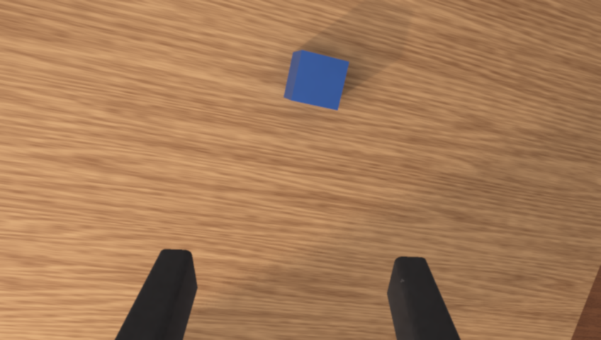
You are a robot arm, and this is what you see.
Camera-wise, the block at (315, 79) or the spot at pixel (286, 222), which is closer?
block at (315, 79)

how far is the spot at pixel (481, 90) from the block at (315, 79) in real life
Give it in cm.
18.6

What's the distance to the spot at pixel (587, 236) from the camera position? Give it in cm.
46.9

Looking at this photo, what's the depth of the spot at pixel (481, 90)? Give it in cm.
39.7

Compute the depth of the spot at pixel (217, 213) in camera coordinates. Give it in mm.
374

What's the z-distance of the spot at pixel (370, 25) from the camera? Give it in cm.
36.0

